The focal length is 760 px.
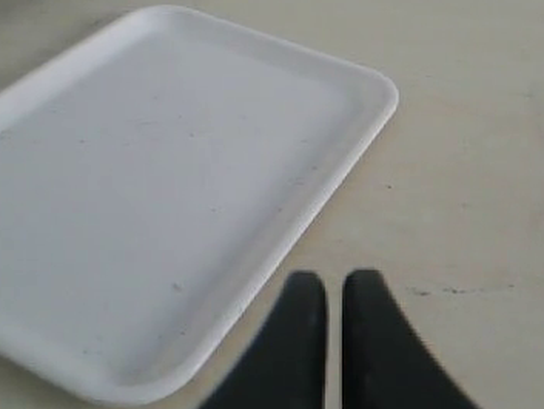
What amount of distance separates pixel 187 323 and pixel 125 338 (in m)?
0.025

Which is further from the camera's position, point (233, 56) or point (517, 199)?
point (233, 56)

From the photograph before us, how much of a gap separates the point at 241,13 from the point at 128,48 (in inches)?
3.58

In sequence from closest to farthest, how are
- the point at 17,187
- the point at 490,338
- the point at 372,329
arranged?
the point at 372,329 < the point at 490,338 < the point at 17,187

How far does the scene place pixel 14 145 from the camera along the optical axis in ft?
1.375

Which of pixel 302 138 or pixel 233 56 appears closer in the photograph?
pixel 302 138

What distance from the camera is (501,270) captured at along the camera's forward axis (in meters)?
0.356

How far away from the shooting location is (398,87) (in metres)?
0.473

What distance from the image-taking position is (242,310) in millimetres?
332

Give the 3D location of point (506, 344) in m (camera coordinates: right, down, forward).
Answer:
(0.099, 0.059, 0.324)

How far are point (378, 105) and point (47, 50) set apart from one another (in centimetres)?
21.5

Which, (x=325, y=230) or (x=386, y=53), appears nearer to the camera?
(x=325, y=230)

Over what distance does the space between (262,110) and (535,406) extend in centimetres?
22.8

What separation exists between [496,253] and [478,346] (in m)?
0.058

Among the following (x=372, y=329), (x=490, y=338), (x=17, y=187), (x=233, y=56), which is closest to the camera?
(x=372, y=329)

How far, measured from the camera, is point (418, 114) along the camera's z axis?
45.0 cm

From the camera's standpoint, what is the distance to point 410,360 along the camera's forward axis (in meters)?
0.091

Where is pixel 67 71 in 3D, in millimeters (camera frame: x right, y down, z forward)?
(-124, -81, 470)

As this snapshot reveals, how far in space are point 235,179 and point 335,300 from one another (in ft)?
0.975

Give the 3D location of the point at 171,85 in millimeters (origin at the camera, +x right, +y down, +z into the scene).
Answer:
(-61, -73, 466)

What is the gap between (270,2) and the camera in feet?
1.827

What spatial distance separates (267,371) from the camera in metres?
0.089

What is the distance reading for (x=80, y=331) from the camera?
33.0 centimetres
